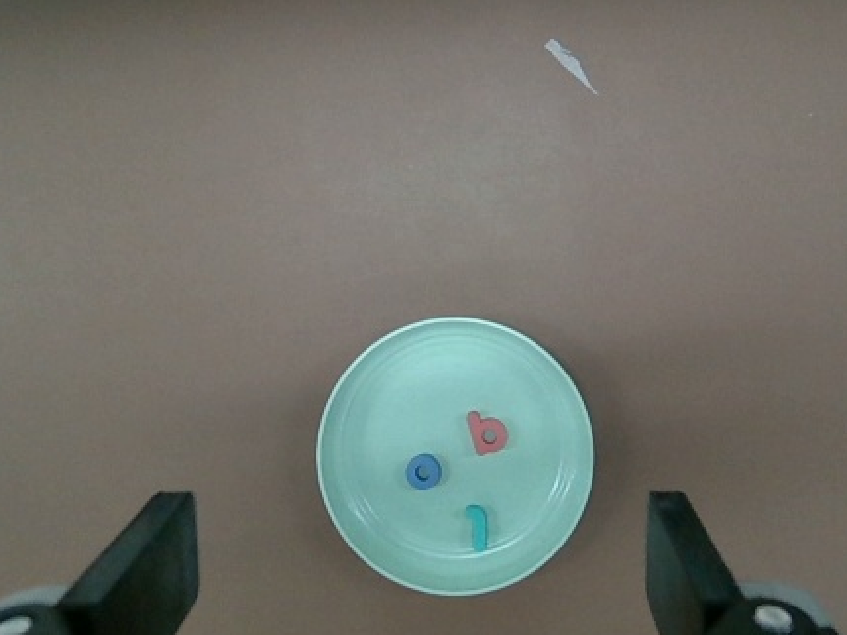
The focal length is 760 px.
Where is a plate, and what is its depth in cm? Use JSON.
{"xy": [454, 437], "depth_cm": 55.9}
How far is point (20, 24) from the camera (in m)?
0.581
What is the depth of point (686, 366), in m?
0.566
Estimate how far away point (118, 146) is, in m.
0.576
